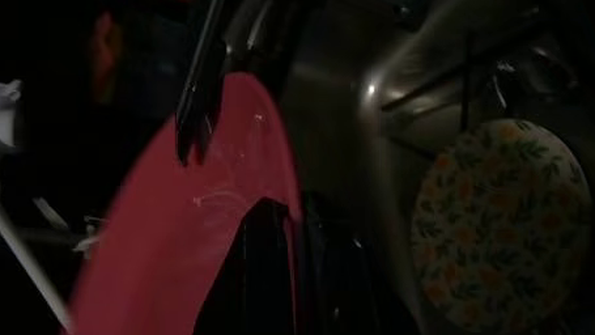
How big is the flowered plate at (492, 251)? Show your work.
Real span ~ 19.0 cm
Edge pixels: (467, 328), (534, 125)
Span in pixels = sqrt((534 - 467)**2 + (328 - 125)**2) = 214 px
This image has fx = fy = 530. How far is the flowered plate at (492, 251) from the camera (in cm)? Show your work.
Depth = focal length * real span / span in pixels = 530 * 19.0 / 214 = 47.1 cm
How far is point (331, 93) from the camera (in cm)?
66.0
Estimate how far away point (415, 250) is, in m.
0.541
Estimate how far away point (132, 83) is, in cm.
64.6
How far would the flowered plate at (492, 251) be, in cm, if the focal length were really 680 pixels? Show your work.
Depth = focal length * real span / span in pixels = 680 * 19.0 / 214 = 60.4 cm
